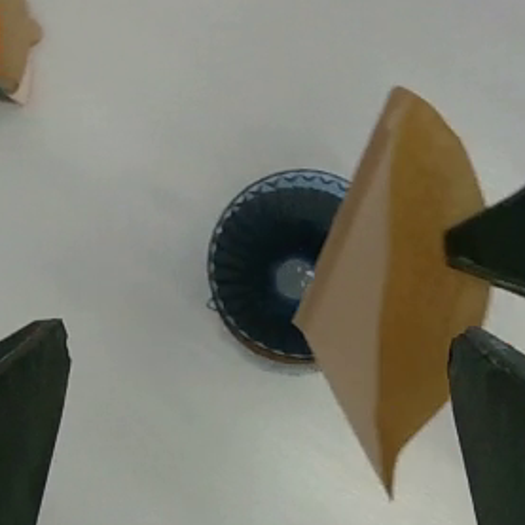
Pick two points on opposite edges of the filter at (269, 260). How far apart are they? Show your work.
Real span ~ 10.1 cm
Endpoints: (251, 349), (288, 171)
Span in pixels = sqrt((288 - 251)**2 + (349 - 171)**2) = 182 px
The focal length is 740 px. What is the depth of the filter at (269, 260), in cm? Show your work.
Depth = focal length * real span / span in pixels = 740 * 10.1 / 182 = 41.1 cm
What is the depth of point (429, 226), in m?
0.244
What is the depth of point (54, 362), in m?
0.141
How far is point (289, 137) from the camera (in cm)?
54.1
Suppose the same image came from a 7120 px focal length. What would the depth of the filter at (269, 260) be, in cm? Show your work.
Depth = focal length * real span / span in pixels = 7120 * 10.1 / 182 = 395.1 cm
